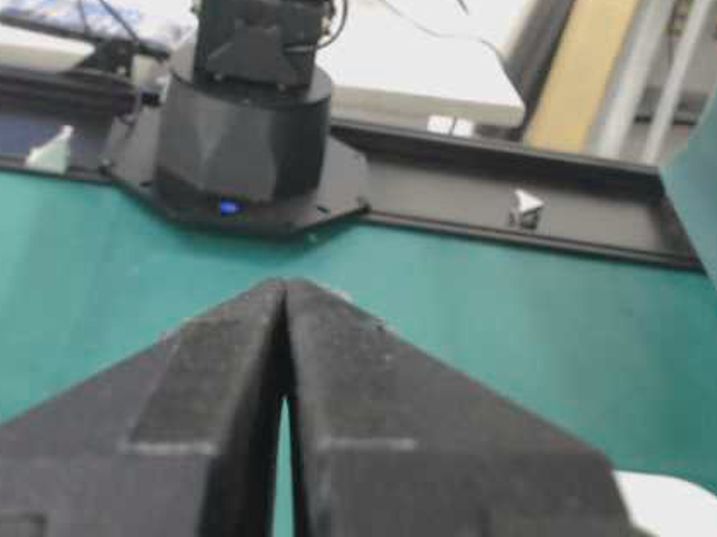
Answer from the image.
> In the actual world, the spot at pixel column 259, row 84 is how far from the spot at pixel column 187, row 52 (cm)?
approximately 6.2cm
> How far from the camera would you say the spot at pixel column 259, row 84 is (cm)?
approximately 79.1cm
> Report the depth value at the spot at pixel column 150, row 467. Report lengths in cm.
approximately 8.5cm
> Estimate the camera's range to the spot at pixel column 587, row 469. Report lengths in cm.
approximately 8.5cm
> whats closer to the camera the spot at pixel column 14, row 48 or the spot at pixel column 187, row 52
the spot at pixel column 187, row 52
